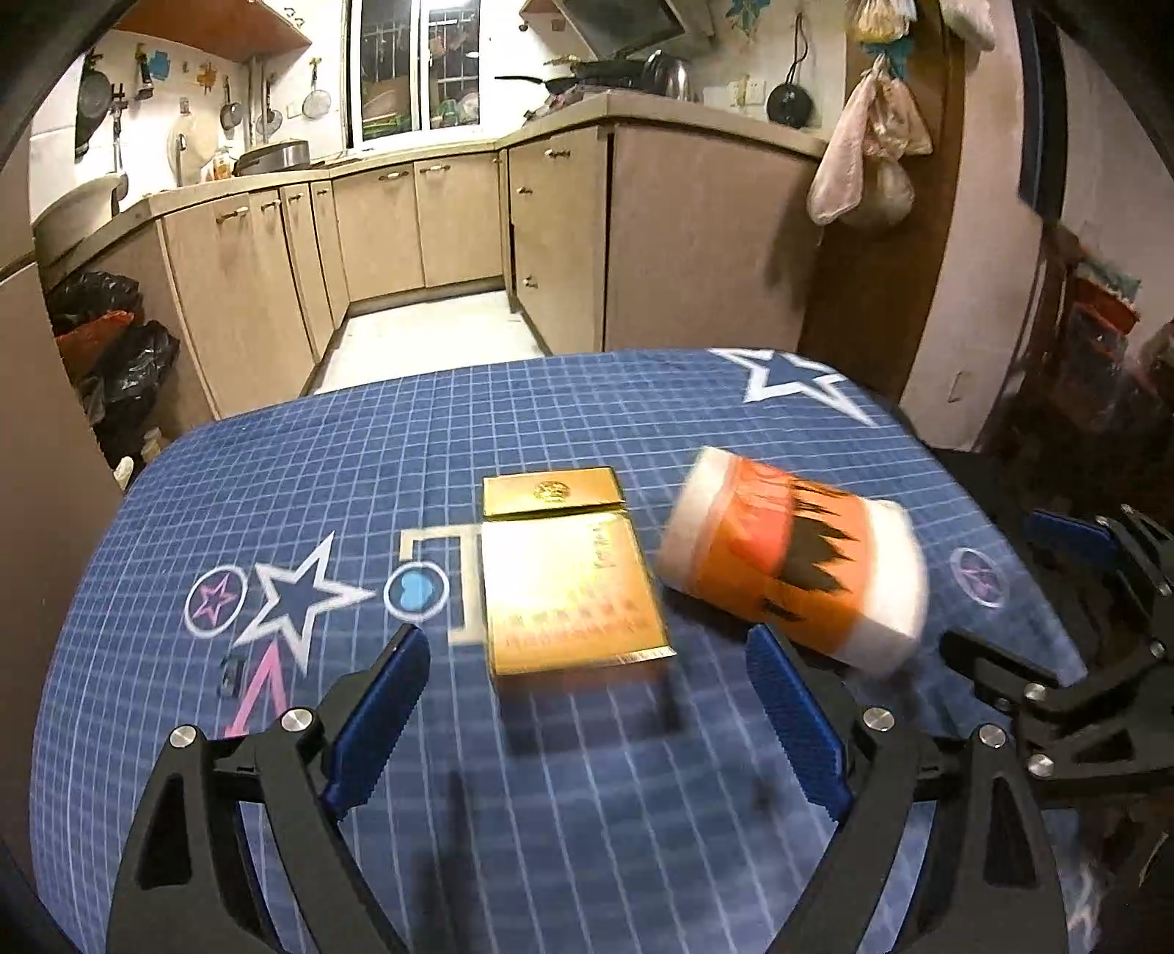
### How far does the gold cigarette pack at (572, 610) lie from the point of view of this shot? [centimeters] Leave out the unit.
13.5

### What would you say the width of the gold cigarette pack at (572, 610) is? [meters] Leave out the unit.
0.053

